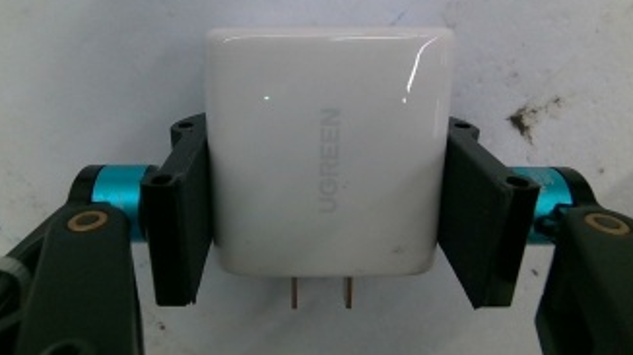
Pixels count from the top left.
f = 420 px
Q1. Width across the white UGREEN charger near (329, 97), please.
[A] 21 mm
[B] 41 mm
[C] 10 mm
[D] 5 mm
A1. [B]

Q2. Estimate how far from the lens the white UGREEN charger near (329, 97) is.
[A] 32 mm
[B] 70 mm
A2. [B]

